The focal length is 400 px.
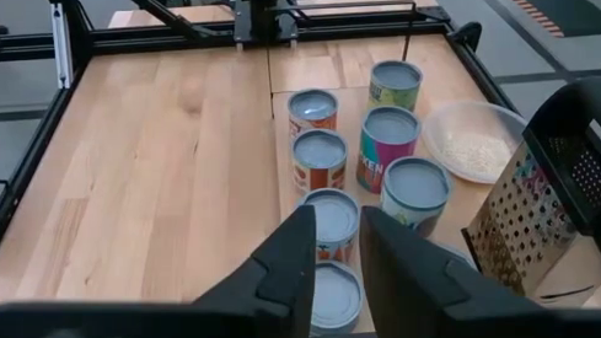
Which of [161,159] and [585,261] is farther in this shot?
[161,159]

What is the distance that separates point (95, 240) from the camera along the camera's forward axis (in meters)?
0.470

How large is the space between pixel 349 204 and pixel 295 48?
48.1 cm

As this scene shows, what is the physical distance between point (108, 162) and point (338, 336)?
0.411 m

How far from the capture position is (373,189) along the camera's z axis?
47.0cm

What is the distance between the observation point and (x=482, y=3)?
293.3cm

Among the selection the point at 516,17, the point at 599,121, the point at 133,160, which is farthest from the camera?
the point at 516,17

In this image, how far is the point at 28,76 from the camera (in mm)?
2282

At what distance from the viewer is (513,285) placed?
386 mm

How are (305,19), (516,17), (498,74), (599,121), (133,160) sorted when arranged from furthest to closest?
1. (516,17)
2. (498,74)
3. (305,19)
4. (133,160)
5. (599,121)

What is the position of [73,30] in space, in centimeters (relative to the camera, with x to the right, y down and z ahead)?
(-42.5, -26.0, 72.2)

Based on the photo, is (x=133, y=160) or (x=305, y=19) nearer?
(x=133, y=160)

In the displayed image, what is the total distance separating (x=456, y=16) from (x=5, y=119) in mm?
2877

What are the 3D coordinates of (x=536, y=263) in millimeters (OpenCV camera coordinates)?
(207, 83, 346)

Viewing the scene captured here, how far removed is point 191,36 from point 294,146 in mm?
454

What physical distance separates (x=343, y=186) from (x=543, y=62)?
8.116ft

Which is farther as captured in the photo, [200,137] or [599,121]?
[200,137]

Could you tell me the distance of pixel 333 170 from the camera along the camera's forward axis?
0.433 m

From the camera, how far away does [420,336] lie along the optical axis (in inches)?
2.67

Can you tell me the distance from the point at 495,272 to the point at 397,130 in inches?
7.07

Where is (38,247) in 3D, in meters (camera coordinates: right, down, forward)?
(-0.311, 0.093, 0.463)

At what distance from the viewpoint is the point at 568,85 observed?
307 mm

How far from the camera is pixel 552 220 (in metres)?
0.320
